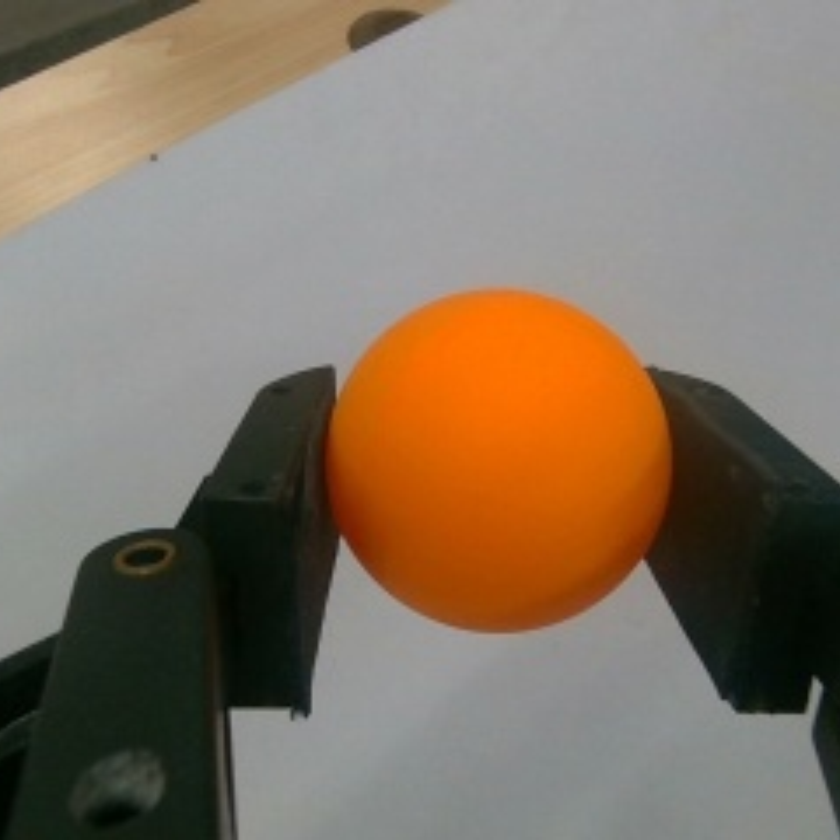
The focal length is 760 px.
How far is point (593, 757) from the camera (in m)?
0.206
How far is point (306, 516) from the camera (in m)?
0.082
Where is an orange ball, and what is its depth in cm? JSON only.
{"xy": [498, 446], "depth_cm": 8.2}
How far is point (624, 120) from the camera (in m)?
0.334
